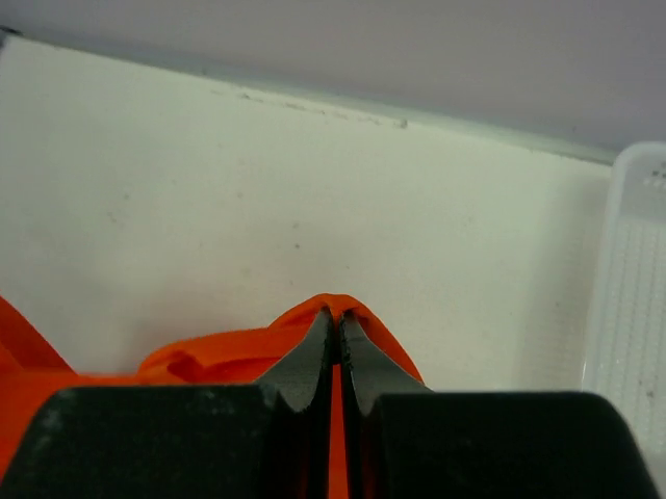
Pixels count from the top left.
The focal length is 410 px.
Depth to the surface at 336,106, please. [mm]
approx. 567 millimetres

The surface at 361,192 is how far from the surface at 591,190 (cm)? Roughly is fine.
approx. 29 centimetres

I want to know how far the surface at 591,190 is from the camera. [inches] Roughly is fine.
approx. 20 inches

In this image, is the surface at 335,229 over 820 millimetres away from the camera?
no

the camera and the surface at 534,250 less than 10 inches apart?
no

